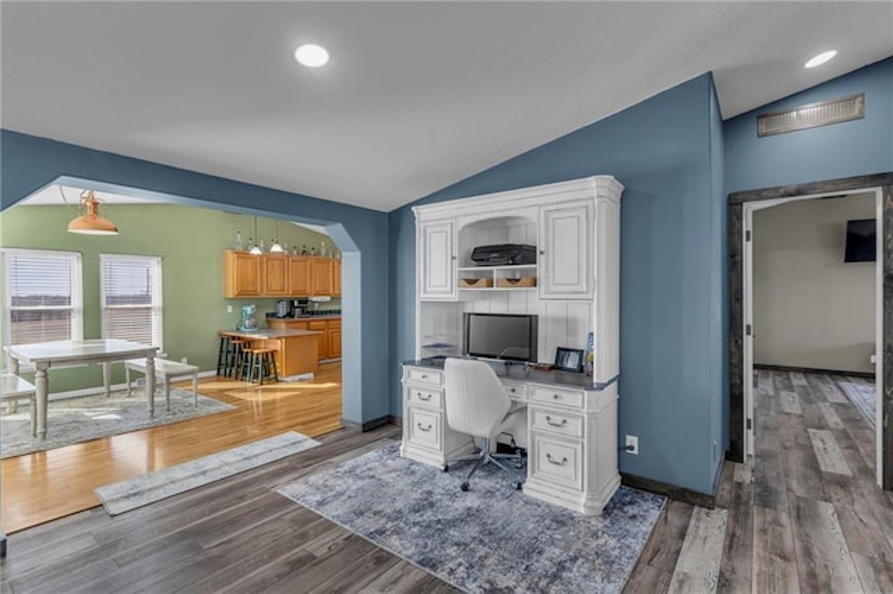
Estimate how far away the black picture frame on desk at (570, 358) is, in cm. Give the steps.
Opposite edges: (554, 359), (583, 359)
Physical size ≈ 21.6 cm
Size in the image = 583 − 554 = 29 px
Focal length ≈ 440 px
Distance from the camera = focal length × physical size ÷ size in the image = 440 × 21.6 ÷ 29 = 327.7 cm
